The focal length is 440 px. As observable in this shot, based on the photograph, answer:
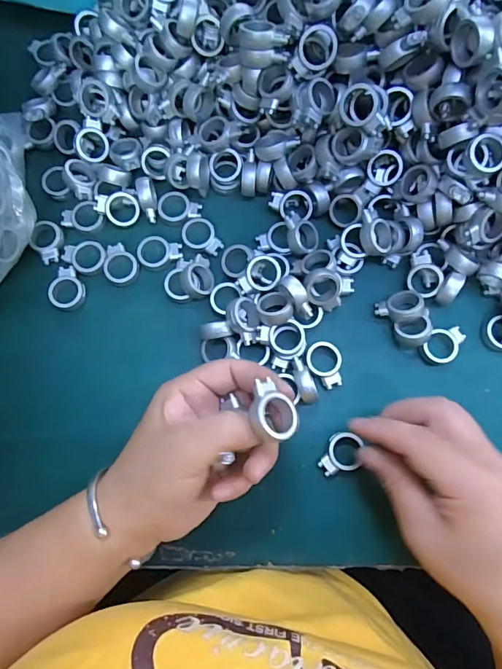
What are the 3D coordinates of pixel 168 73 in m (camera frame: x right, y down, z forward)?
(-0.063, -0.198, 0.331)

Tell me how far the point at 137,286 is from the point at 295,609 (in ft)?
0.81

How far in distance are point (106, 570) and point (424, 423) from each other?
195 mm

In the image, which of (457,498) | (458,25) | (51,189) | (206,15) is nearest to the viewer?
(457,498)

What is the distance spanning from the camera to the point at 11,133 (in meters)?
0.35

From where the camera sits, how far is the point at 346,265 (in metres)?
0.33

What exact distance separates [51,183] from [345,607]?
1.234 ft

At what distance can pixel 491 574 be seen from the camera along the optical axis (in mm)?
223

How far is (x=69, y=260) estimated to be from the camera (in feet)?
1.11

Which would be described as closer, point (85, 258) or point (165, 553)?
point (165, 553)

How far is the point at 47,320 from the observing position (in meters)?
0.33

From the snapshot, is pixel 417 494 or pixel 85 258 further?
pixel 85 258

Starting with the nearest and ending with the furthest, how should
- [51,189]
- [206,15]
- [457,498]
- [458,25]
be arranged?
[457,498] < [458,25] < [206,15] < [51,189]

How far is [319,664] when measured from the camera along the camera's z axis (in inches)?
8.02

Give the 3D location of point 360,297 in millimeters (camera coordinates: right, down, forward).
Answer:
(84, -28, 335)

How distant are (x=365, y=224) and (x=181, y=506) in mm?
223

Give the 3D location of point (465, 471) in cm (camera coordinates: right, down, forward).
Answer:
(11.2, 7.2, 22.7)

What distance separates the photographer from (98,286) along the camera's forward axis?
336 millimetres

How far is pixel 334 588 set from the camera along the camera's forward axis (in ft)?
0.99

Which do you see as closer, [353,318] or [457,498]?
[457,498]

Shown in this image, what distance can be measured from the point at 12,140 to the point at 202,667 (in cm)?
37.8

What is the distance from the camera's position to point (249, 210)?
13.98 inches

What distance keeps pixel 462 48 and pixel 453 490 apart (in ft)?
0.88
